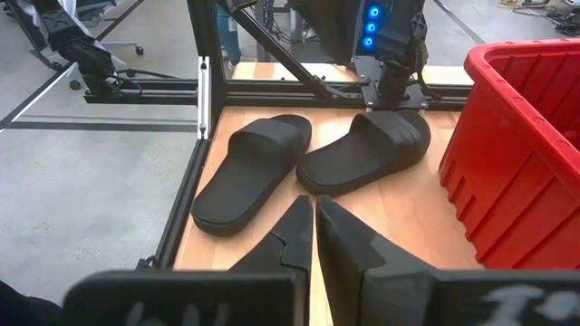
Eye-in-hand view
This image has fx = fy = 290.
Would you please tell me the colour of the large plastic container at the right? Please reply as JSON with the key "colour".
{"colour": "red"}

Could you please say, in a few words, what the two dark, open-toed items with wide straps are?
A pair of slide sandals

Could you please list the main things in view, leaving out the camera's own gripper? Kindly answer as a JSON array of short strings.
["pair of slide sandals", "plastic bin", "wooden tabletop", "metal frame", "robot arm with glowing lights", "concrete floor"]

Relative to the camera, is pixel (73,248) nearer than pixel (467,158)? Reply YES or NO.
NO.

